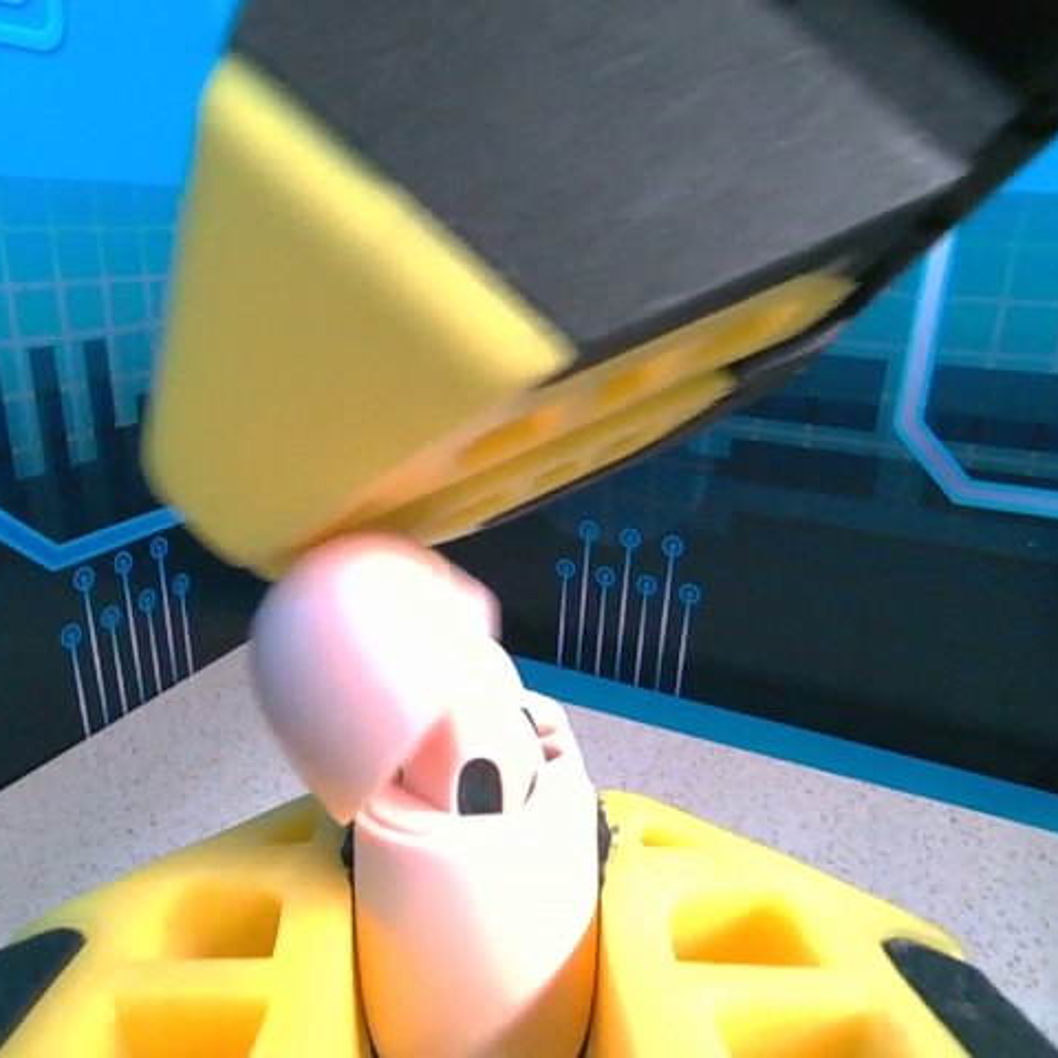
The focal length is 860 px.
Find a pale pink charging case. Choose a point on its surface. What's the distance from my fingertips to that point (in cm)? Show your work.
Where the fingertips would meet: at (478, 843), depth ≈ 9.3 cm
Pale pink charging case: at (472, 929), depth ≈ 6.3 cm
Ahead = object depth - fingertip depth = 6.3 - 9.3 = -3.0 cm
Right of the fingertips ≈ -0.1 cm
Down from the fingertips ≈ -0.5 cm
Distance = sqrt(ahead^2 + right^2 + down^2) = sqrt((-3.0)^2 + (-0.1)^2 + (-0.5)^2) = 3.0 cm
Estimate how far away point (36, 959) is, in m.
0.061
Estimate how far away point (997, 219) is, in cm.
54.1
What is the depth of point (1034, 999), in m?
0.444
